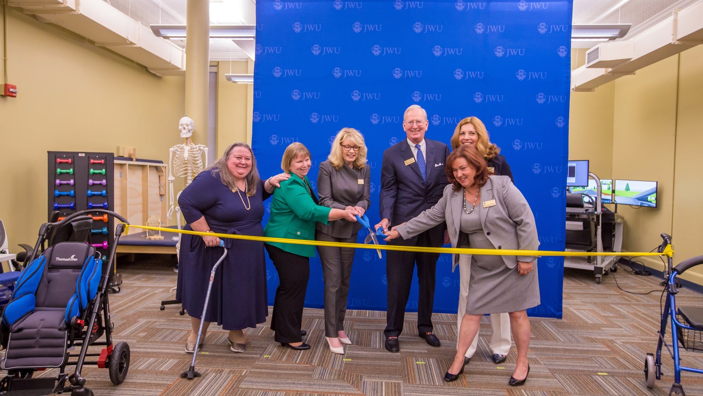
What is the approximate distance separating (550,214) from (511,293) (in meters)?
1.79

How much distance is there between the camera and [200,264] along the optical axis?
2.93 metres

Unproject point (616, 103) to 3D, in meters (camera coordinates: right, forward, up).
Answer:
(4.65, 7.77, 1.65)

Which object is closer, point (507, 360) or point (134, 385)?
point (134, 385)

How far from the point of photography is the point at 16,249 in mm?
5219

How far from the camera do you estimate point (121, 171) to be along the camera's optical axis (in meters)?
6.76

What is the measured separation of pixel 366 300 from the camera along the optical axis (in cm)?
426

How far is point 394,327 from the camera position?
3242 millimetres

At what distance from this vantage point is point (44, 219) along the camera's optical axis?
18.7ft

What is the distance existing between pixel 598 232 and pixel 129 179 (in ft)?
22.8

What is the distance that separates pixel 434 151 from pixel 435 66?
1.30 metres

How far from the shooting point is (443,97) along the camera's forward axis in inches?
161

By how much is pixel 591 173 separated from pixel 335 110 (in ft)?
14.1

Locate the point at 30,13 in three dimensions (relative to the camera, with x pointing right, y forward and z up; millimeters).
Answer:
(-3720, 5121, 2141)

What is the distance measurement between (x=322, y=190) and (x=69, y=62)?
5.01m

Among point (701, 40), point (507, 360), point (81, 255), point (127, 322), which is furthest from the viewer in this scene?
point (701, 40)

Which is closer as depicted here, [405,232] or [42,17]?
[405,232]

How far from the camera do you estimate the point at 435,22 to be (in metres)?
4.05

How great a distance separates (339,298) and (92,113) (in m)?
5.40

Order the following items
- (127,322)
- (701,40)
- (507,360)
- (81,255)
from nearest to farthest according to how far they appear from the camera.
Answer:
(81,255)
(507,360)
(127,322)
(701,40)

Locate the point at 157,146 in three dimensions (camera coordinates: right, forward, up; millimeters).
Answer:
(-3706, 8430, 975)

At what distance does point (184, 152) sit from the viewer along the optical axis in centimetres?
506

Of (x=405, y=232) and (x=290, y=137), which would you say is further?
(x=290, y=137)
